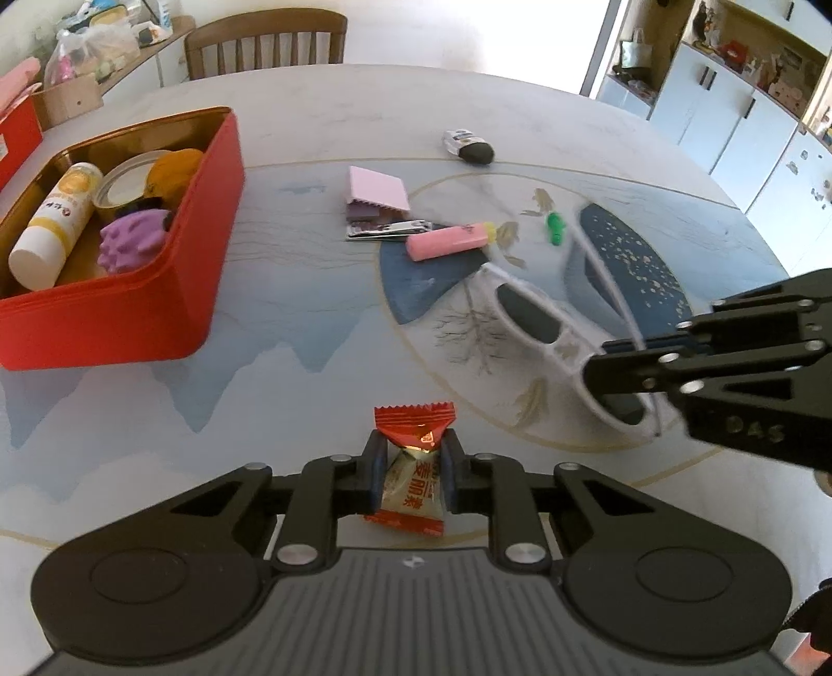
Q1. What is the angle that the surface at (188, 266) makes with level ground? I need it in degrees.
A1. 90°.

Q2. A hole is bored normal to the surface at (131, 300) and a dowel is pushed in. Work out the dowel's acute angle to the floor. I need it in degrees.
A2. 0°.

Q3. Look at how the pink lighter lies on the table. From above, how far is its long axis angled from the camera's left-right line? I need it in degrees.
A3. 23°.

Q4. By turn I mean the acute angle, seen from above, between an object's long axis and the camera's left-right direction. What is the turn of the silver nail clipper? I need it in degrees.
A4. 4°.

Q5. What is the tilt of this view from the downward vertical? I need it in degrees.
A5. 35°.

